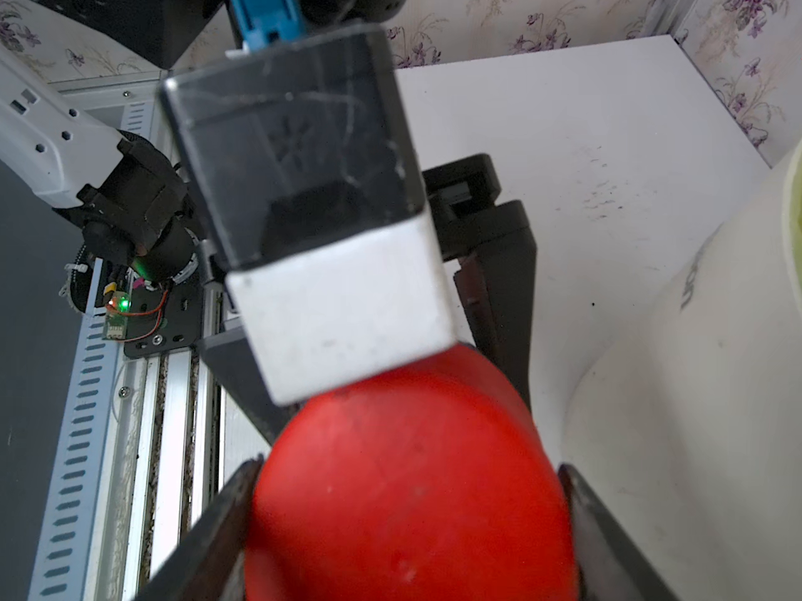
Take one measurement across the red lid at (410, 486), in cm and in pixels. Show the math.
True span ≈ 5.9 cm
Opposite edges: (257, 486), (560, 486)
Apparent span = 560 − 257 = 303 px
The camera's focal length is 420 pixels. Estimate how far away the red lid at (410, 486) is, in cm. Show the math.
Depth = focal length × true span / apparent span = 420 × 5.9 / 303 = 8.2 cm
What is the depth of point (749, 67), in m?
0.60
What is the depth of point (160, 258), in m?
0.42
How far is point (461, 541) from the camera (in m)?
0.08
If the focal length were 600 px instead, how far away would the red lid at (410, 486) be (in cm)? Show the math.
Depth = focal length × true span / apparent span = 600 × 5.9 / 303 = 11.7 cm
